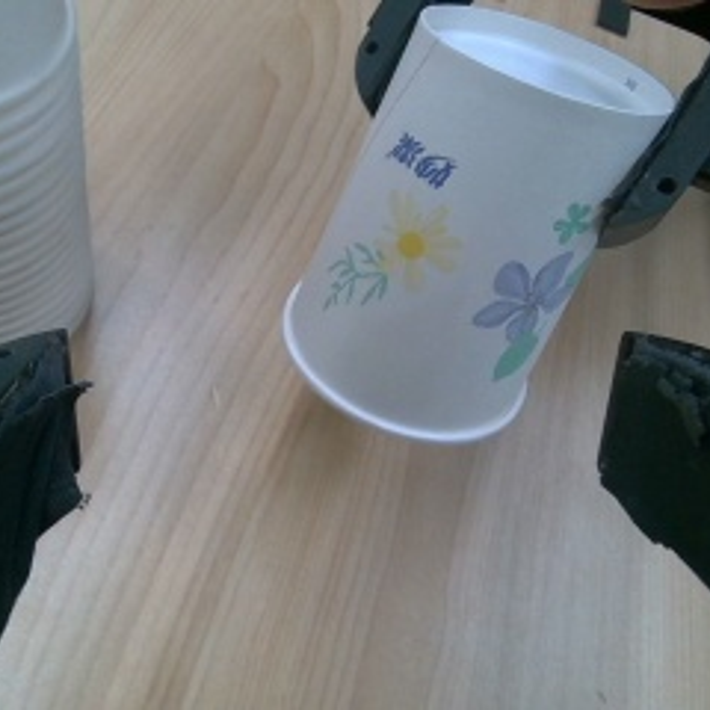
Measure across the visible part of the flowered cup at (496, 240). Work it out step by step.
Physical size ≈ 5.3 cm
Endpoints: (357, 171), (576, 281)
Size in the image = √((576 − 357)² + (281 − 171)²) = 245 px
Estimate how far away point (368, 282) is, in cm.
14.7
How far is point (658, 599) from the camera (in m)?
0.211
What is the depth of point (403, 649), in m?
0.188
